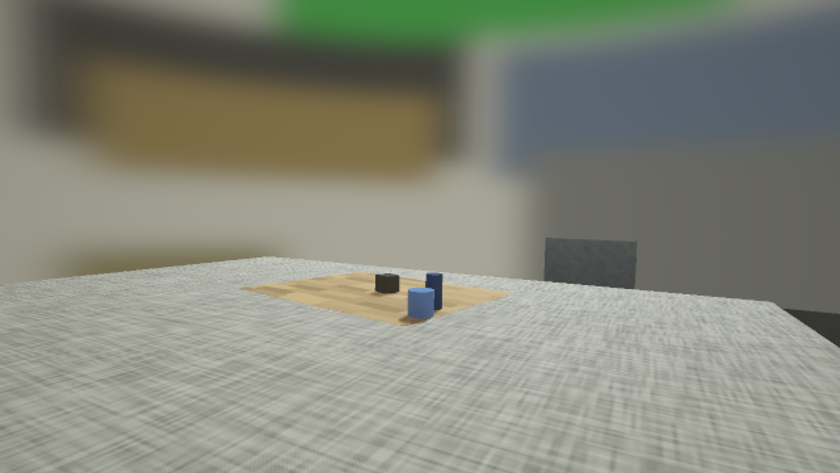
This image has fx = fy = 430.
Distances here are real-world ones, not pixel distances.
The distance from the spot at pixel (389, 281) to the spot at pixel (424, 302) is 15.4 centimeters.
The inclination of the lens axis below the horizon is 3 degrees.
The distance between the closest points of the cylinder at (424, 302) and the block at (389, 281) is 12.1 centimeters.
